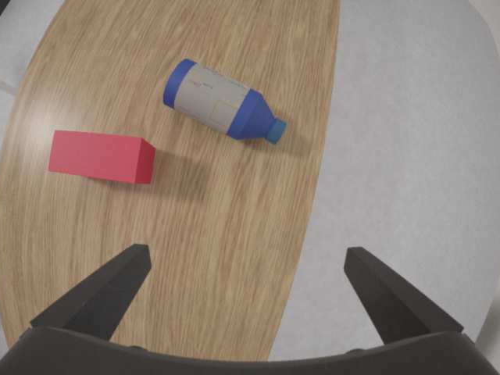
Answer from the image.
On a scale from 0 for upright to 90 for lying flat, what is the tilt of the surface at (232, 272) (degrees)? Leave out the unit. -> 90
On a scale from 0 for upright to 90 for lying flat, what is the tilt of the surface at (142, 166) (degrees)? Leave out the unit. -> 0
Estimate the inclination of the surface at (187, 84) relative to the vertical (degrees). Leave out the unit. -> 74
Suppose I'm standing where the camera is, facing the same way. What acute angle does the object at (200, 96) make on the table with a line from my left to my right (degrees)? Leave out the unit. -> 26
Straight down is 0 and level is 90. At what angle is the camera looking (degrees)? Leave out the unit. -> 10
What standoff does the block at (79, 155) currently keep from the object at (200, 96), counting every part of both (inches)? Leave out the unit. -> 1.9
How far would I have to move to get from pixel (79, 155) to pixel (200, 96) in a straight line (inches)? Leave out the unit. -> 5.5
